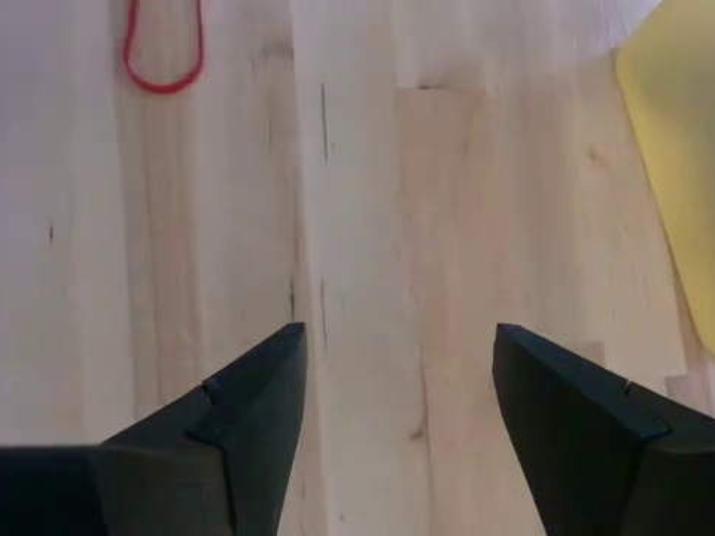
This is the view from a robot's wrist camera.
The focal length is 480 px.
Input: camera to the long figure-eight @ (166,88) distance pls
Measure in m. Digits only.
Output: 0.199
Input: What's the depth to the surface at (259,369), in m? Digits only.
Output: 0.081
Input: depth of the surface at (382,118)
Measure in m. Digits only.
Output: 0.216
